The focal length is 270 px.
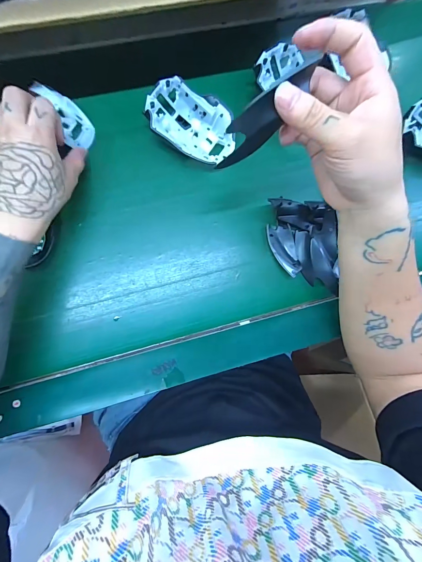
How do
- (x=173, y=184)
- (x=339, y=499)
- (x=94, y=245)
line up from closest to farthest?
(x=339, y=499) < (x=94, y=245) < (x=173, y=184)

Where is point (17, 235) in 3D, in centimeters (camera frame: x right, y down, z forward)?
(-18.2, -4.3, 25.4)

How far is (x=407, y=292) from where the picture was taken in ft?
0.829

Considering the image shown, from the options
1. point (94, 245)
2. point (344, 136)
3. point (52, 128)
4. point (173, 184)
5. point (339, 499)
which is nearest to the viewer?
point (344, 136)

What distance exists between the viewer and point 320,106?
17.9 centimetres

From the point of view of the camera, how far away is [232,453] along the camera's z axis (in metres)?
0.285

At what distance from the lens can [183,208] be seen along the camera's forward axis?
1.185 ft

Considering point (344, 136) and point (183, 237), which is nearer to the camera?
point (344, 136)

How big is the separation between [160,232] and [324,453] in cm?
30.0

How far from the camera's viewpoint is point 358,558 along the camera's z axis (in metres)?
0.169

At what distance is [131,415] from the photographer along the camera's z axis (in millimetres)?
423

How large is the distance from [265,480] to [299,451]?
0.042 metres

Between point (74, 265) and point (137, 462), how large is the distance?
23.0cm

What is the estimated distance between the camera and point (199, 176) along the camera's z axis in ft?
1.197

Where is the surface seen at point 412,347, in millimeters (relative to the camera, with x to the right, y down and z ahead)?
(202, 67, 269)

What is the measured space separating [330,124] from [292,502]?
0.286 meters

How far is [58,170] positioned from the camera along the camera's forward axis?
0.271 m

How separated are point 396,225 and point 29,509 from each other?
26.53 inches

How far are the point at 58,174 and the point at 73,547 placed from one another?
1.026 ft

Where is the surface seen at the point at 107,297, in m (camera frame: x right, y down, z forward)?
(-0.127, 0.021, 0.332)

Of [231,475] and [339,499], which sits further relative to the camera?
[231,475]

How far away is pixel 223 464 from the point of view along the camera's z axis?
0.911ft
